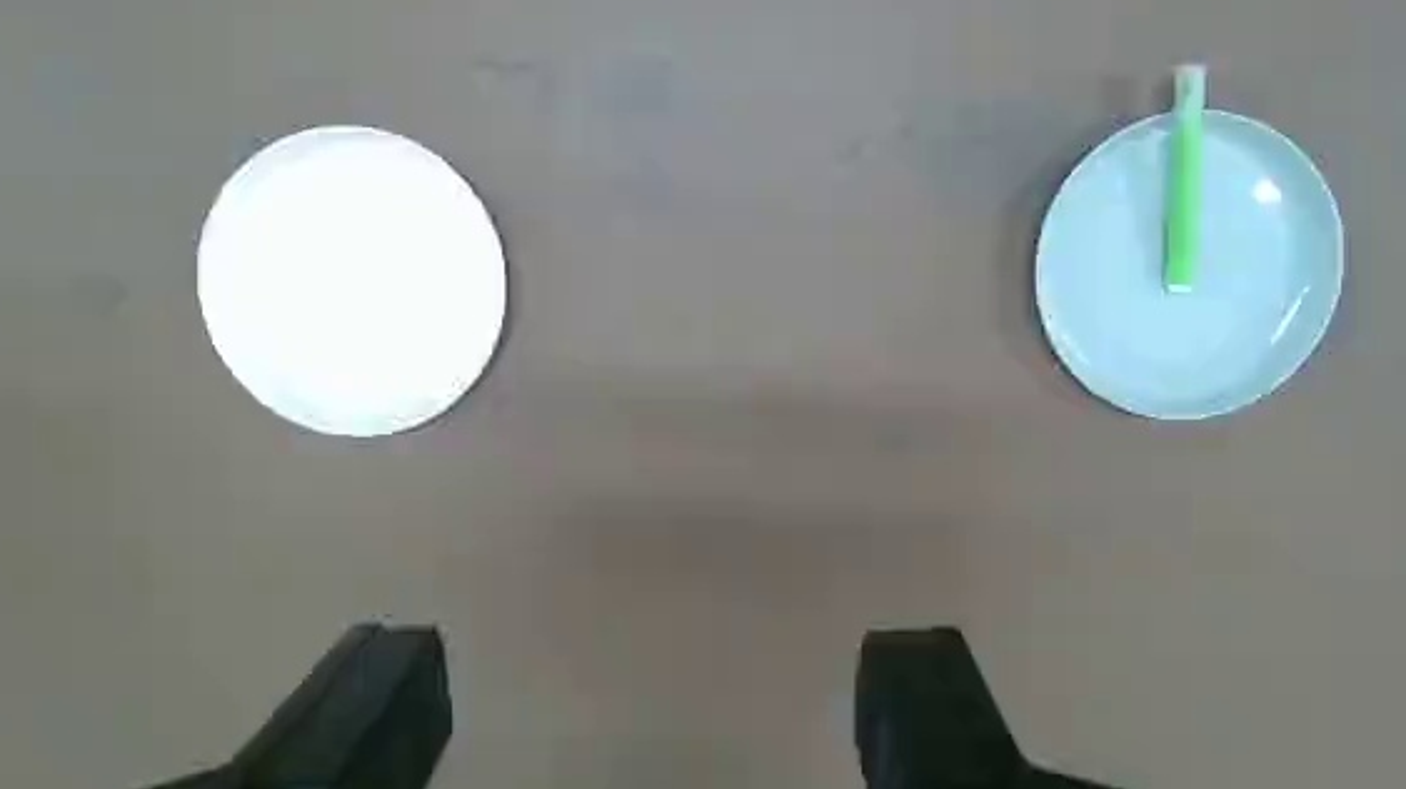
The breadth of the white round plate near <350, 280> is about 7 inches.
